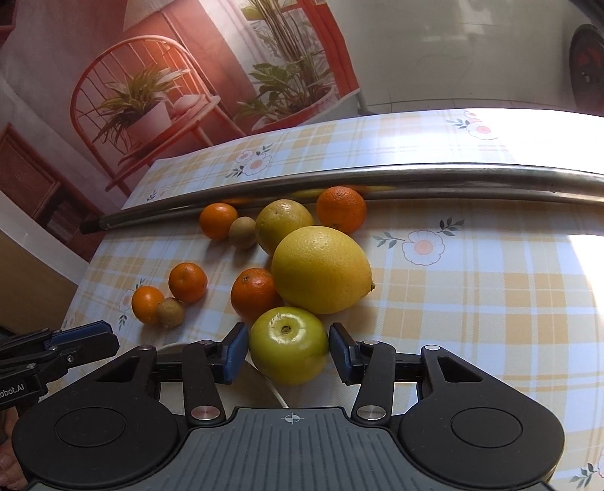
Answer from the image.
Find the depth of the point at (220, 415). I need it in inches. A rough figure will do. It's roughly 2 in from the lens.
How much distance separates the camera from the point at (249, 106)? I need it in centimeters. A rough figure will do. Approximately 81 cm.
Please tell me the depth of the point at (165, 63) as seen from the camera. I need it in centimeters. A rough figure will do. The camera is 60 cm from the point at (165, 63).
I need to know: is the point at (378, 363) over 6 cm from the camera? yes
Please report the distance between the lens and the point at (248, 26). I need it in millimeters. Maybe 617 mm.
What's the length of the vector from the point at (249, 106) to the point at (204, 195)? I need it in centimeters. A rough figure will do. Straight line: 69 cm.
